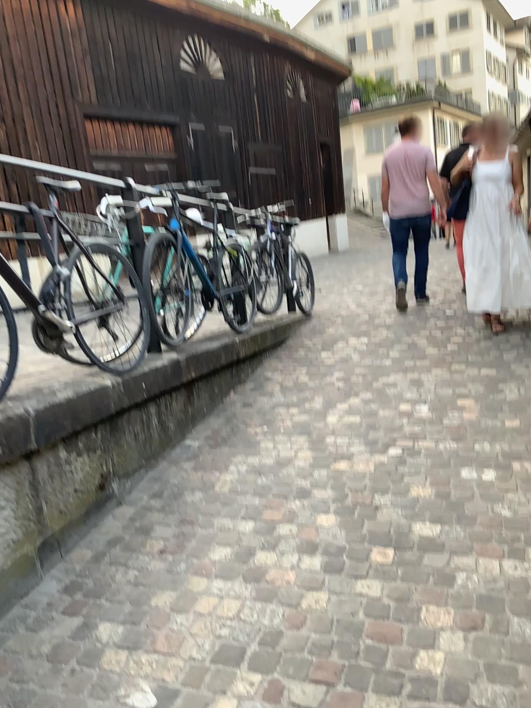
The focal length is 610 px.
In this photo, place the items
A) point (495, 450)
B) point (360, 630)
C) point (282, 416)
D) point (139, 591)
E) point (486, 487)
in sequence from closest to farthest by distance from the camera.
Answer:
1. point (360, 630)
2. point (139, 591)
3. point (486, 487)
4. point (495, 450)
5. point (282, 416)

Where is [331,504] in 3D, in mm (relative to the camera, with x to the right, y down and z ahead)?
(293, 669, 2713)

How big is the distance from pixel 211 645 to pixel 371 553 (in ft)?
2.33

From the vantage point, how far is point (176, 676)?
6.07 ft

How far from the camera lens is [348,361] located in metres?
4.69

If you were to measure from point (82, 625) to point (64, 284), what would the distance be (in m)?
1.37

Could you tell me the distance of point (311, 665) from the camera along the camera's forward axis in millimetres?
1847

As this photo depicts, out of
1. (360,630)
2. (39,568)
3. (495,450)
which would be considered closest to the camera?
(360,630)

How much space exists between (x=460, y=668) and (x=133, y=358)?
2098 mm

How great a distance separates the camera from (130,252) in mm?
3242

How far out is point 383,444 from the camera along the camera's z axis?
323 cm

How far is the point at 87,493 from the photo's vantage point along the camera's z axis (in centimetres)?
279

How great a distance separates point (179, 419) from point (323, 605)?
180 cm

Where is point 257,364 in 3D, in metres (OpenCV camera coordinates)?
(-0.07, 0.08, 4.87)

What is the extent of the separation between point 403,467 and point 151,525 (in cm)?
122

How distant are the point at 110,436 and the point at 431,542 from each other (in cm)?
155

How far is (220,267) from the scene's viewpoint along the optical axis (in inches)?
189

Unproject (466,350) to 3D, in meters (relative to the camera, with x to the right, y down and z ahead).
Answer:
(1.53, -0.03, 4.65)

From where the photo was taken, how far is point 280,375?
4547mm

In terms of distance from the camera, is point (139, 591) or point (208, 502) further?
point (208, 502)

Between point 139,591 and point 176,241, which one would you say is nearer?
point 139,591

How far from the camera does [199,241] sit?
4.37 m

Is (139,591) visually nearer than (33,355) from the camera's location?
Yes
